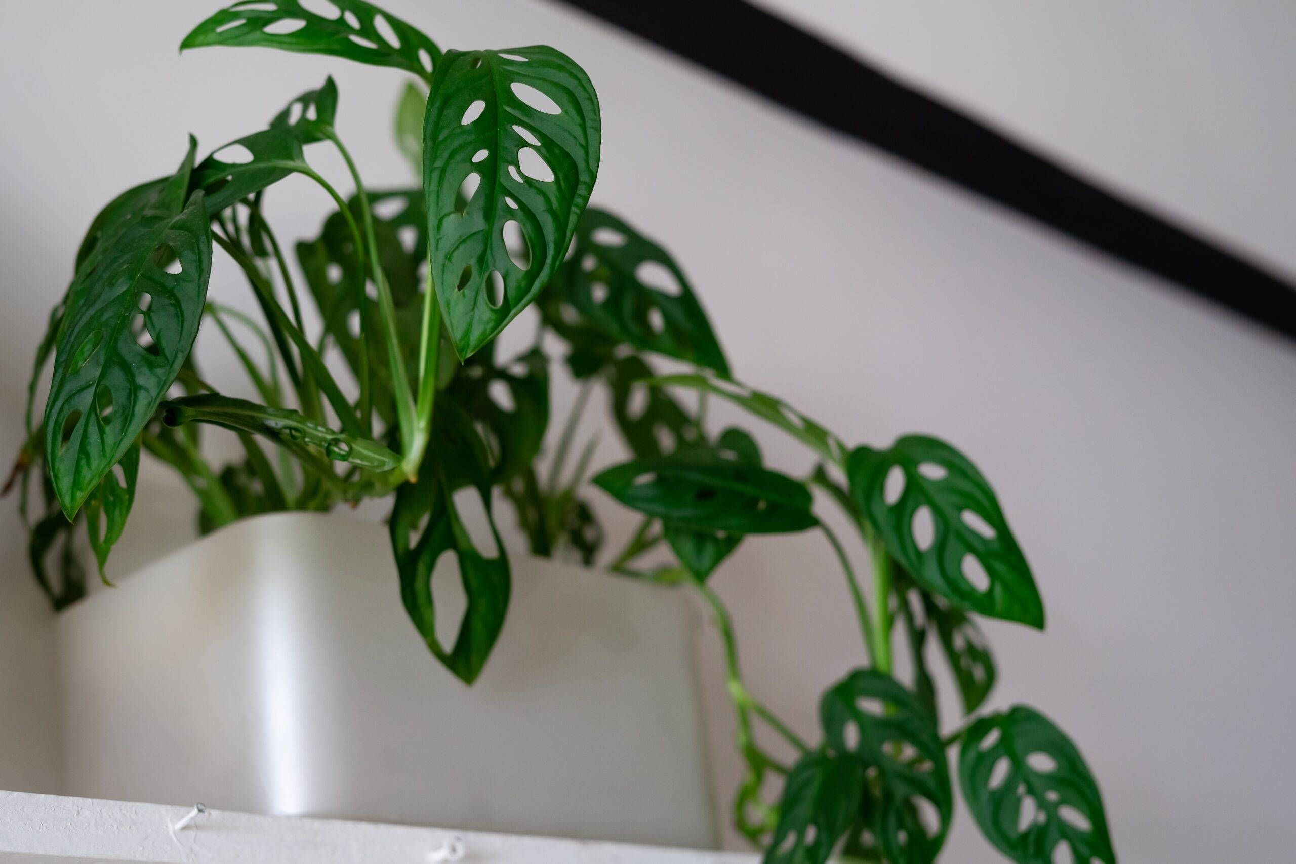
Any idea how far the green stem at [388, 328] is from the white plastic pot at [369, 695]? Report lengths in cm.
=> approx. 12.6 cm
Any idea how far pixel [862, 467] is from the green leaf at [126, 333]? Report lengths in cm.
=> approx. 28.8 cm
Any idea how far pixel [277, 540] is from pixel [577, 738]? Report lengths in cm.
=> approx. 14.1 cm
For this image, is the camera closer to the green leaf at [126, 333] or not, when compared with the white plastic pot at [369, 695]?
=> yes
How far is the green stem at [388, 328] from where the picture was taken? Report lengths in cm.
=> approx. 63.2 cm
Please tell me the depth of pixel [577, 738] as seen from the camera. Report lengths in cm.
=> approx. 70.0 cm
